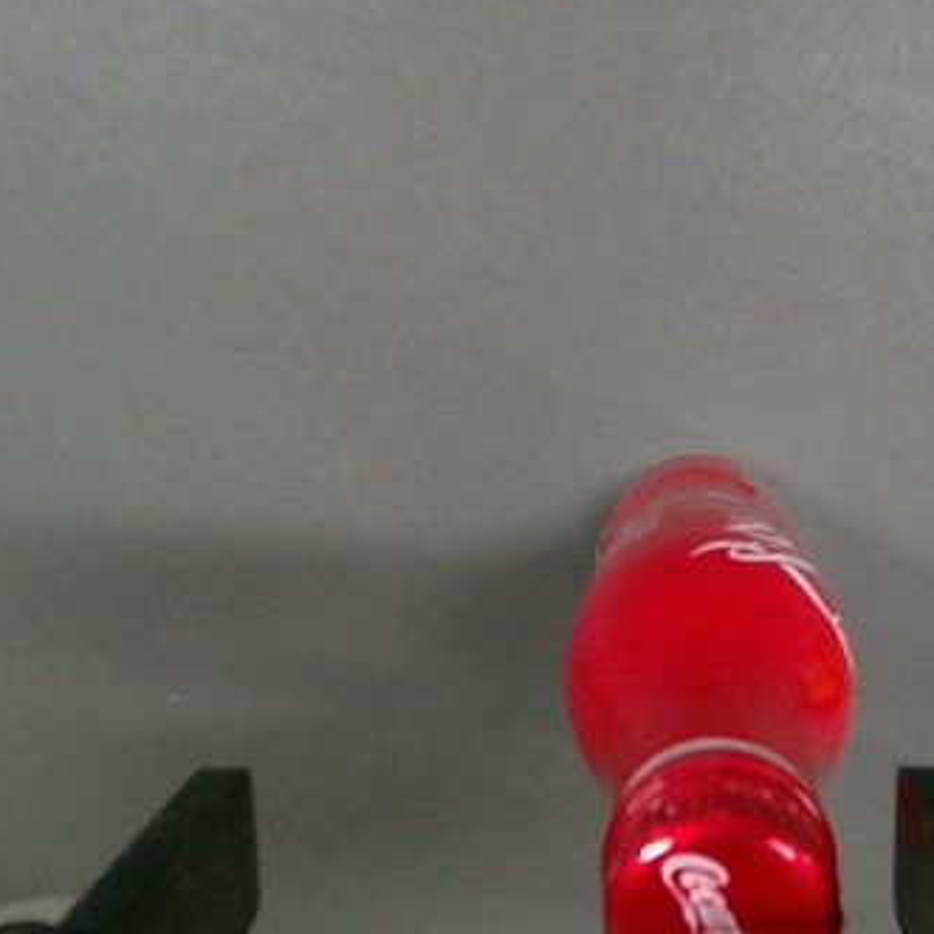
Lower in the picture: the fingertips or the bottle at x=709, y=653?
the fingertips
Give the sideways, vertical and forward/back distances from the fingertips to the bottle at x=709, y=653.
0.8 inches to the right, 0.6 inches up, 0.4 inches forward
